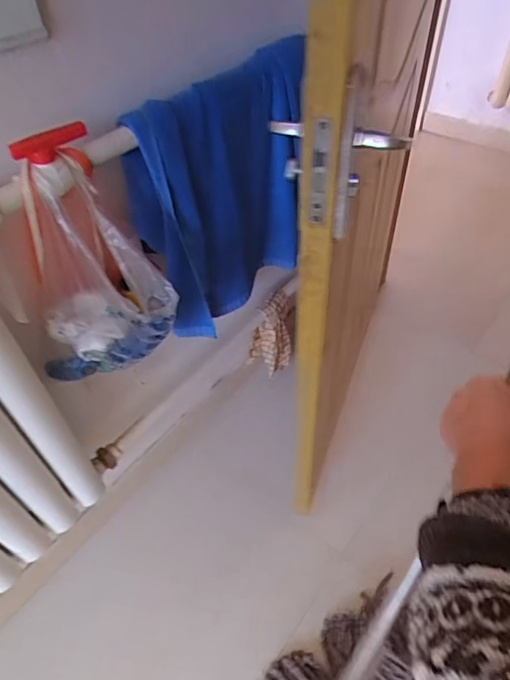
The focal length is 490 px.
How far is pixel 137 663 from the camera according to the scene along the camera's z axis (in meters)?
1.181

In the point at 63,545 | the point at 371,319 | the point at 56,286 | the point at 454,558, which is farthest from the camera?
the point at 371,319

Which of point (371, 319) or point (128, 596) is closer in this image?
point (128, 596)

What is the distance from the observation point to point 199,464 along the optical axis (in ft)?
4.486

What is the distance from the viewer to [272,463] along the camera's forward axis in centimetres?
144.4

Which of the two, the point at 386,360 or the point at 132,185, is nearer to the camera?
the point at 132,185

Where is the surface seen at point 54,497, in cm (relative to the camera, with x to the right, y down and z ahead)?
(-36.3, 28.6, 88.1)

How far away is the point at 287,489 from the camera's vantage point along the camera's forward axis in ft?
4.738

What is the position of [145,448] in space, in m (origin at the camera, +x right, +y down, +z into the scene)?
(-0.285, 0.281, 1.266)

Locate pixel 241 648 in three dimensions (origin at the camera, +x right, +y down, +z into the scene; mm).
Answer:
(-35, 806, 1270)

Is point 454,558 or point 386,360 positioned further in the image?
point 386,360

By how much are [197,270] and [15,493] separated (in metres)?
0.485

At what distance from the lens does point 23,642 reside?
108.3 cm

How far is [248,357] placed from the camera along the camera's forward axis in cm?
135.4

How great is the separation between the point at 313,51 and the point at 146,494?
1.158 m

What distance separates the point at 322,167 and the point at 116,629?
47.24 inches

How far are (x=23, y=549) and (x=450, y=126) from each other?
223.6 cm

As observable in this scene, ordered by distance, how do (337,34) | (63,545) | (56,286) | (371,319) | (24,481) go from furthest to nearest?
(371,319) → (63,545) → (24,481) → (56,286) → (337,34)

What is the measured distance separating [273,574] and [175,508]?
34.0cm

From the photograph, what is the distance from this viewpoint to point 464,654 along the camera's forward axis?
0.261 meters

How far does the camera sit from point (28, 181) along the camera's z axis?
59.3 cm

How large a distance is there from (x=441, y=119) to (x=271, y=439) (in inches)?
61.74

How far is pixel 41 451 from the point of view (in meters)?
0.807
